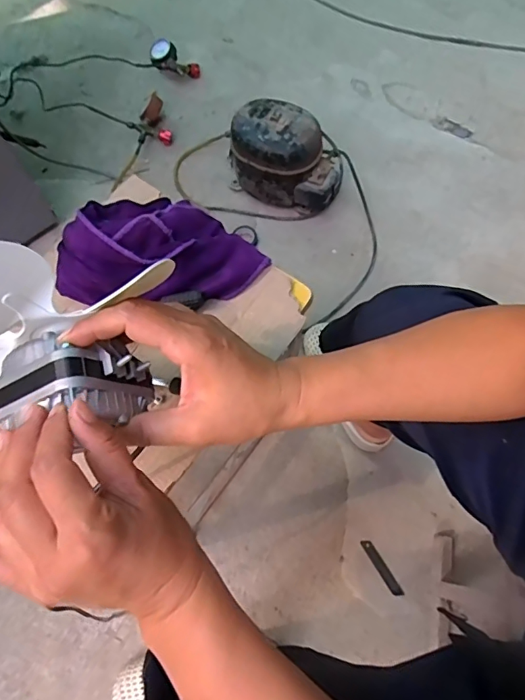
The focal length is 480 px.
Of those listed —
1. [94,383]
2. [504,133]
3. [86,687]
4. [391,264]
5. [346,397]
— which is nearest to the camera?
[94,383]

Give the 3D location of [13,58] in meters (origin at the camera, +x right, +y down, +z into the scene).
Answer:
(-0.648, -0.758, 1.237)

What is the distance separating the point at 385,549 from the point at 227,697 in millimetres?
598

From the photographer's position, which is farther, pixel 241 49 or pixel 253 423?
pixel 241 49

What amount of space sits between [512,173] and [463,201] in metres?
0.14

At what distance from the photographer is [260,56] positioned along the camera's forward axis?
46.38 inches

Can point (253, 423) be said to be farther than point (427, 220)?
No

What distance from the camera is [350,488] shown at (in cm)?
82.7

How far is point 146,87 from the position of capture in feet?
3.75

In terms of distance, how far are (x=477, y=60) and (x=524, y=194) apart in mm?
374

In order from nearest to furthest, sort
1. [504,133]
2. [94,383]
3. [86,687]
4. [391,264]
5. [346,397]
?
[94,383]
[346,397]
[86,687]
[391,264]
[504,133]

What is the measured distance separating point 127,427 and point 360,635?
649 millimetres

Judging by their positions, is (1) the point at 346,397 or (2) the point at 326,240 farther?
(2) the point at 326,240

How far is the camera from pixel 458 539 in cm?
78.3

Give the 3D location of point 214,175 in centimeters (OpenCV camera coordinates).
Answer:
(-10.9, -39.9, 108.4)

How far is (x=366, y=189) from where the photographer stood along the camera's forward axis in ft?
3.30

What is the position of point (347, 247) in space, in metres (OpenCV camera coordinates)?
(0.179, -0.217, 1.007)

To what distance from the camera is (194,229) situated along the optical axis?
1.573ft

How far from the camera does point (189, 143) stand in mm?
1164

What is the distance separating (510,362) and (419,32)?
1194 mm

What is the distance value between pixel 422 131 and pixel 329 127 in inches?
9.31

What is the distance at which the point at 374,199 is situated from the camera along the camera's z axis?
1.00 m

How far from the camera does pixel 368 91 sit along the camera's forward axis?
1.15m
